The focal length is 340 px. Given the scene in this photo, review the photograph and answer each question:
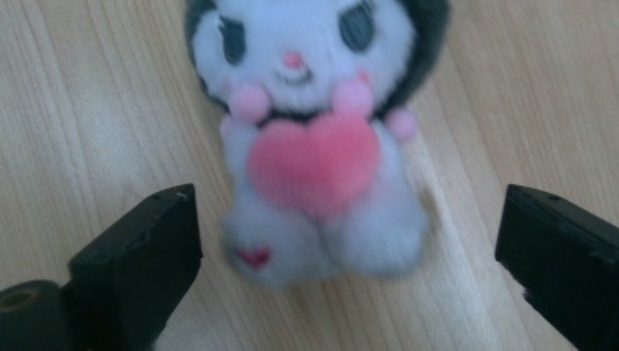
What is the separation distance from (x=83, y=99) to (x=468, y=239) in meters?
0.155

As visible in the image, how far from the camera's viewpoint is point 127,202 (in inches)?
5.06

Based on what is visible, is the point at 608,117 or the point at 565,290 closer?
the point at 565,290

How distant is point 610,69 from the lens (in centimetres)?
12.7

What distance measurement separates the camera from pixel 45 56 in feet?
0.432

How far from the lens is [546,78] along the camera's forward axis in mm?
127

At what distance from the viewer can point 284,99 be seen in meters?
0.088

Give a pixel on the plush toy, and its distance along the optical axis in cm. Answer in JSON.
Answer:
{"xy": [315, 139], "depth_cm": 8.0}

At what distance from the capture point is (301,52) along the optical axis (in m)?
0.087

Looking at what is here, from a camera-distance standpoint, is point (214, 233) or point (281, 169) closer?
point (281, 169)

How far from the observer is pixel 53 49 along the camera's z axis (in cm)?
13.2

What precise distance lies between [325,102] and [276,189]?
0.026 m

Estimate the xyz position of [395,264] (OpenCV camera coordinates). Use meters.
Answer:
(0.020, 0.021, 0.079)

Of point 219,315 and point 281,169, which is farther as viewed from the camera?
point 219,315

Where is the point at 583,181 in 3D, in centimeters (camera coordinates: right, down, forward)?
(10.4, 0.2, 12.5)

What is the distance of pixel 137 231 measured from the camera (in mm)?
68

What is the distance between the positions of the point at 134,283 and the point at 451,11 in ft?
0.450

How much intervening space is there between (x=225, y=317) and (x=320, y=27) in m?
0.104
